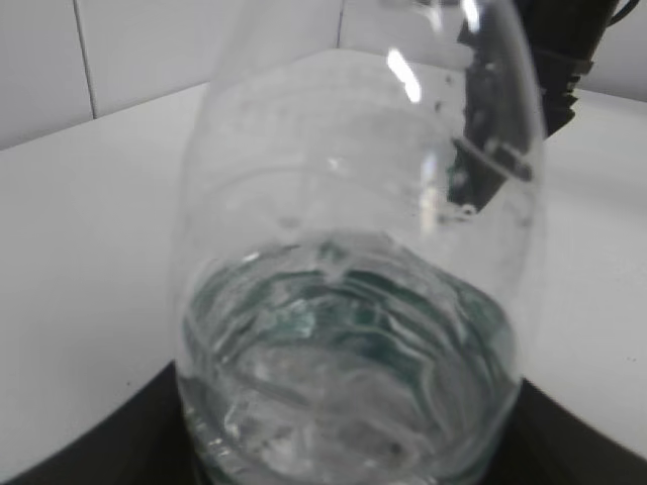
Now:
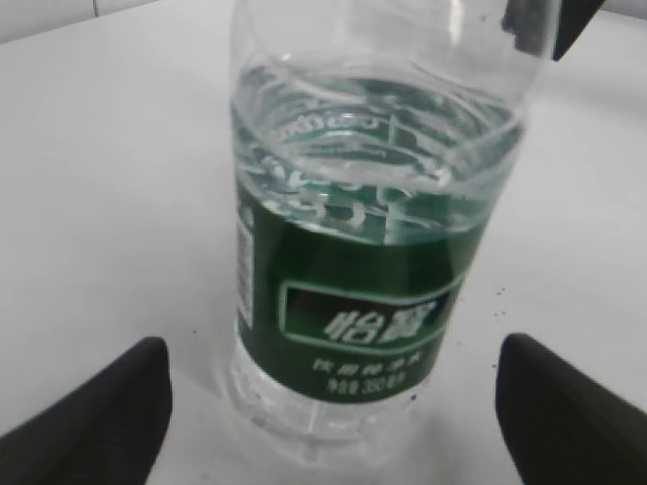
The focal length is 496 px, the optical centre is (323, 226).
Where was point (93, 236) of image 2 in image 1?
[62, 389]
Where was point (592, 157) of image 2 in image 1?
[604, 267]
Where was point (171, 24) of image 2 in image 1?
[168, 124]
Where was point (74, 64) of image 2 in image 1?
[65, 172]
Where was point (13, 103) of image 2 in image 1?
out of view
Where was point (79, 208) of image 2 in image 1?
[51, 351]
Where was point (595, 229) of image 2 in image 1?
[615, 360]
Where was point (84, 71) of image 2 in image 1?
[75, 180]
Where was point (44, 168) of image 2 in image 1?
[20, 300]
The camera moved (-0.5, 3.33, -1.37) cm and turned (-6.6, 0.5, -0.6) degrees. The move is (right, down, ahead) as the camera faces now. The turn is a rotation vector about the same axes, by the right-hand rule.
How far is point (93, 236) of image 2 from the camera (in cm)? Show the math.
Same point in image 1: (62, 389)
Lens distortion: small
Without the rotation = (62, 389) rotated by (6.6, -0.5, 0.6) degrees = (63, 326)
Disparity in y = 326 - 236 = 90 px
Pixels from centre = 326 - 226 = 100 px
Depth = (focal length * move down - pixels from centre * move ahead) / disparity = (496 * 3.33 - 100 * (-1.37)) / 90 = (1651.68 - (-137)) / 90 = 1788.68 / 90 = 19.9 cm
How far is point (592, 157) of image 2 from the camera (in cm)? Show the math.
Same point in image 1: (604, 267)
Lens distortion: small
Without the rotation = (604, 267) rotated by (6.6, -0.5, 0.6) degrees = (597, 213)
Disparity in y = 213 - 157 = 56 px
Pixels from centre = 213 - 226 = -13 px
Depth = (focal length * move down - pixels from centre * move ahead) / disparity = (496 * 3.33 - (-13) * (-1.37)) / 56 = (1651.68 - 17.81) / 56 = 1633.87 / 56 = 29.2 cm
